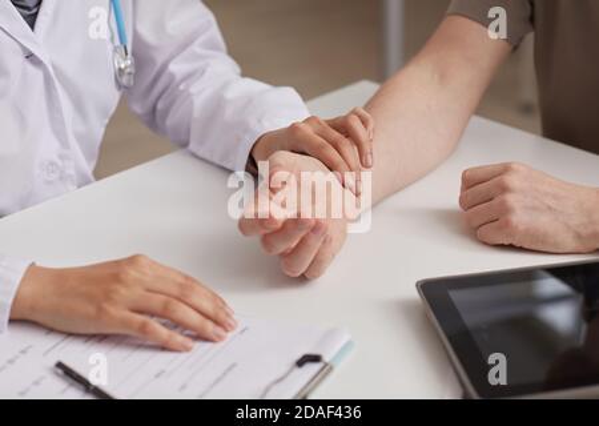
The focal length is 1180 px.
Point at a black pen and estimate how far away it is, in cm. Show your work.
Pixel: (83, 381)
Edges: (55, 364), (115, 398)
Apparent size = sqrt((115 - 55)^2 + (398 - 364)^2) = 69 px
True size ≈ 5.5 cm
Distance = focal length * true size / apparent size = 1180 * 5.5 / 69 = 94.1 cm
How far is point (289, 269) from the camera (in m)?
1.055
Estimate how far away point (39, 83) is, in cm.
127.5
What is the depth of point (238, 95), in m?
1.360
